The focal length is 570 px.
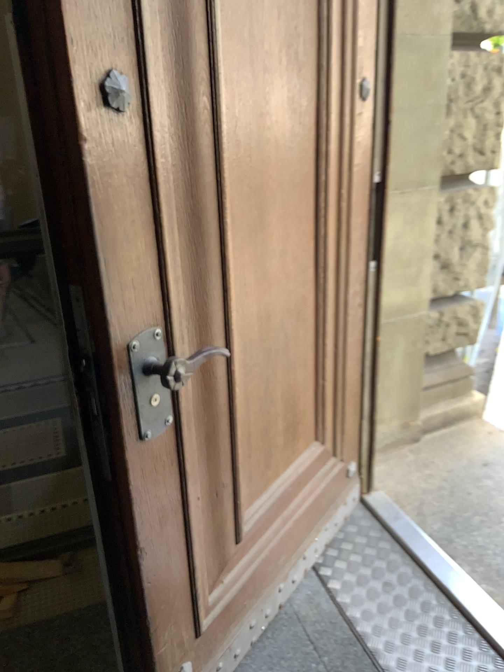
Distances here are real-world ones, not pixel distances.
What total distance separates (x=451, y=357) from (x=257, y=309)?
161 centimetres

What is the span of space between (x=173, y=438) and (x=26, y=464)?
5.86 feet

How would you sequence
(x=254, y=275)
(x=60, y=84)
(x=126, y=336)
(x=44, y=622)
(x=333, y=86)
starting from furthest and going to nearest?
(x=44, y=622), (x=333, y=86), (x=254, y=275), (x=126, y=336), (x=60, y=84)

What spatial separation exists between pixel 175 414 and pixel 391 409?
1.54 meters

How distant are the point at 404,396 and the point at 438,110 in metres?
1.15

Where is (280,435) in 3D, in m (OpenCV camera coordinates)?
(0.07, 0.27, 1.52)

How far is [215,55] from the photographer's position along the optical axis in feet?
3.24

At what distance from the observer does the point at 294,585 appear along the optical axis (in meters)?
1.82

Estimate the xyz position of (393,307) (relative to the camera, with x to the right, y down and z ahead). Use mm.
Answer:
(555, -106, 2236)

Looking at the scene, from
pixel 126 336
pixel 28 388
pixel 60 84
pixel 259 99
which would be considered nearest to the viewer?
pixel 60 84

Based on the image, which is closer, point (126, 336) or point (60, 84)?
point (60, 84)

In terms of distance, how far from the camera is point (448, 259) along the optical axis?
7.83 feet

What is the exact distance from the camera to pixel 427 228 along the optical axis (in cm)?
221

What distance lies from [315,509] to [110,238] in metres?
1.26

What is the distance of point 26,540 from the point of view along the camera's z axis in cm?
212

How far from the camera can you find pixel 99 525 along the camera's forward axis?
3.61ft

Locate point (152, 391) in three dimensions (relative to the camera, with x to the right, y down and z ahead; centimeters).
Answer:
(-18, 10, 103)

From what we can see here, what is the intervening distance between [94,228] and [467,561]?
5.55ft

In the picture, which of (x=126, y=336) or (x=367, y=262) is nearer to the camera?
(x=126, y=336)

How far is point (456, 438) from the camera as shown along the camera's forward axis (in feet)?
8.52

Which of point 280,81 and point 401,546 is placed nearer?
point 280,81

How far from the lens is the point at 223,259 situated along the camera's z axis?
44.2 inches

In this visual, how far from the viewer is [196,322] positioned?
1.14m
